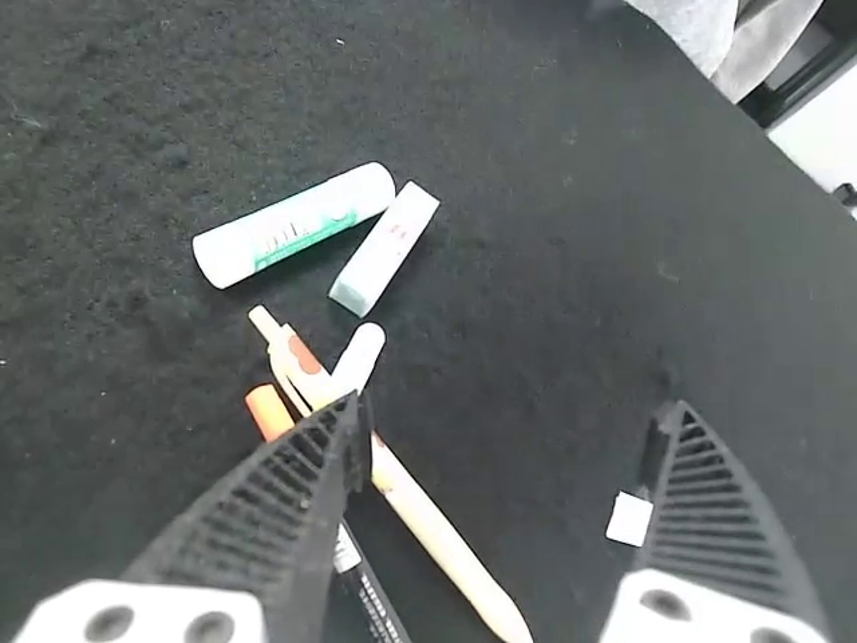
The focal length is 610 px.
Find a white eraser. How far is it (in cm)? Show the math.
Pixel: (383, 248)
Endpoints: (367, 237), (402, 261)
Apparent span = sqrt((402 - 367)^2 + (261 - 237)^2) = 42 px
True span: about 1.6 cm
Depth = focal length * true span / apparent span = 610 * 1.6 / 42 = 23.2 cm
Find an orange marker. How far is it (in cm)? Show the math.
Pixel: (268, 409)
Endpoints: (253, 419), (284, 403)
Apparent span = sqrt((284 - 253)^2 + (419 - 403)^2) = 35 px
True span: about 1.1 cm
Depth = focal length * true span / apparent span = 610 * 1.1 / 35 = 19.2 cm
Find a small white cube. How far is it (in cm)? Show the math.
Pixel: (631, 519)
Endpoints: (623, 542), (635, 497)
Apparent span = sqrt((635 - 623)^2 + (542 - 497)^2) = 47 px
True span: about 1.9 cm
Depth = focal length * true span / apparent span = 610 * 1.9 / 47 = 24.7 cm
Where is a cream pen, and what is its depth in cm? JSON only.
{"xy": [429, 516], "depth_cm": 19.9}
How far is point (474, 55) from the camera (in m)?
0.336
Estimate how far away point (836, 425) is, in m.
0.299
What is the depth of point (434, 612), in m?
0.197
